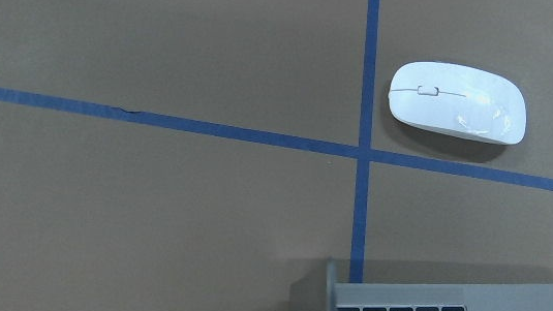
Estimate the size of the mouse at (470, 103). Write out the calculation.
Physical size ≈ 11.0 cm
Endpoints: (391, 86), (525, 115)
Size in the image = sqrt((525 - 391)^2 + (115 - 86)^2) = 137 px
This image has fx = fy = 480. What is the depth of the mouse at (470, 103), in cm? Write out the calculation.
Depth = focal length * physical size / size in the image = 480 * 11.0 / 137 = 38.5 cm
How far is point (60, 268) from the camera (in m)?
0.318
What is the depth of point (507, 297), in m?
0.324
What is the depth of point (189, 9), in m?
0.386
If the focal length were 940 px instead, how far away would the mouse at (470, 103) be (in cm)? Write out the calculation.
Depth = focal length * physical size / size in the image = 940 * 11.0 / 137 = 75.5 cm
